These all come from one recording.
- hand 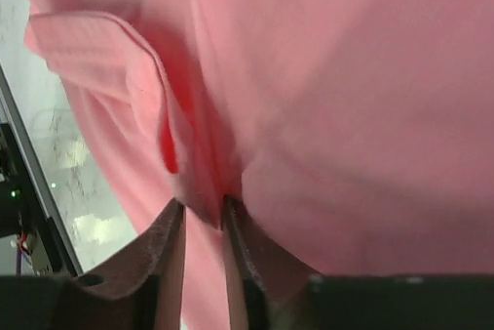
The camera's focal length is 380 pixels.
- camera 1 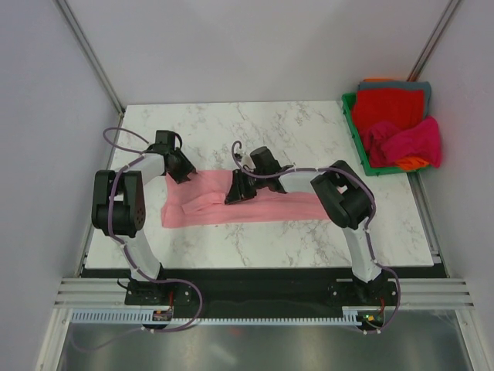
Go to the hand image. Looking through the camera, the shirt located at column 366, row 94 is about 10.1 centimeters away.
